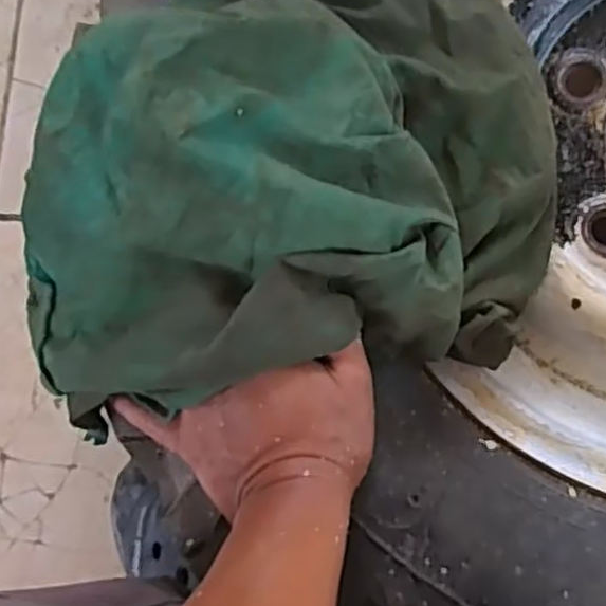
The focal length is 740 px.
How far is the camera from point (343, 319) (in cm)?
37.2

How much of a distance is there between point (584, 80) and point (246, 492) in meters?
0.321

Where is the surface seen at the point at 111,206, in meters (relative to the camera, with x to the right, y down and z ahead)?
(-0.092, -0.048, 0.370)

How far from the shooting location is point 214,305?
0.369 metres

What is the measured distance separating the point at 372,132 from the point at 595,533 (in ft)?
0.797

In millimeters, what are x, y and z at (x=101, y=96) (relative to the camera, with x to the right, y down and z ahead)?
(-100, -104, 375)

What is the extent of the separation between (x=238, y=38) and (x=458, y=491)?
259 millimetres

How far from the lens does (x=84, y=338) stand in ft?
1.299

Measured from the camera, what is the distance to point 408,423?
1.338 ft

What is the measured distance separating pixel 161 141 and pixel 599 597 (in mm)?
315

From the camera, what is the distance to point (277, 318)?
36.1 centimetres

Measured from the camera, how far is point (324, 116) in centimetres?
36.5

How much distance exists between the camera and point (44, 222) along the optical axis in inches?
15.19

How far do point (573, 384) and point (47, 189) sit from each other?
1.077 ft

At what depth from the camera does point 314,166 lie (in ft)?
1.209

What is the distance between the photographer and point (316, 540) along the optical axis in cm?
31.5

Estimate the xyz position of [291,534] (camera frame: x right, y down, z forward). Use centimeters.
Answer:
(-0.4, 9.3, 31.0)

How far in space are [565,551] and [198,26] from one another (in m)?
0.324
